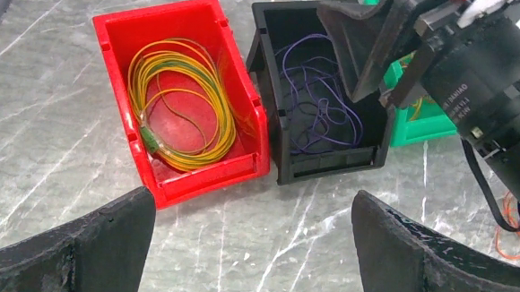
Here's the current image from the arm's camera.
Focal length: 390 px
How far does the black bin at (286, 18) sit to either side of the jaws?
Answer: Right by 0.023m
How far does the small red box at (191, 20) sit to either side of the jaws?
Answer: Left by 0.074m
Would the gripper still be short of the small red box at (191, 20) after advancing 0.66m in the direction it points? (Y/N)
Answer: N
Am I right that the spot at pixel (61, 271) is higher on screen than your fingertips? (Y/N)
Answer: N
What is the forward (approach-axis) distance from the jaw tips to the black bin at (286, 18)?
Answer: 0.286m
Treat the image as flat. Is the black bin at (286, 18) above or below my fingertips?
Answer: Above
